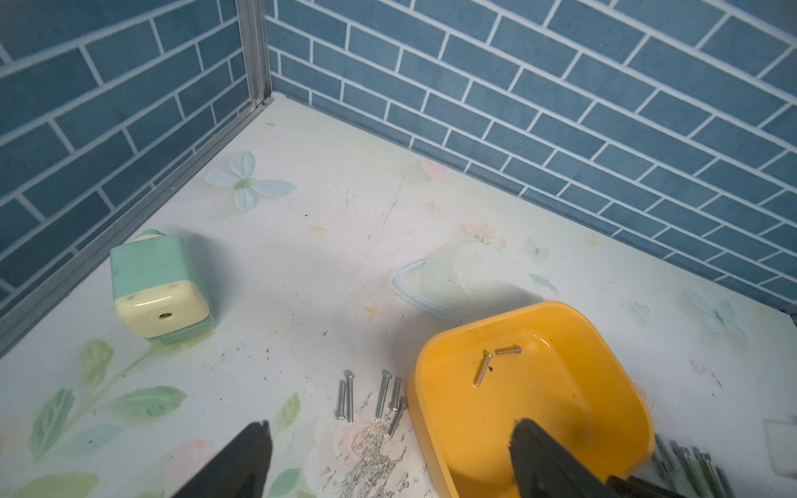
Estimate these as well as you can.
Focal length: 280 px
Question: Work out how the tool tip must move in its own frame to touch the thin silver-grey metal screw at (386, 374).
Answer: Left 4 millimetres, down 152 millimetres, forward 164 millimetres

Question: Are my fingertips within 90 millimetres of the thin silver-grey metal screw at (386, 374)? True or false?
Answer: False

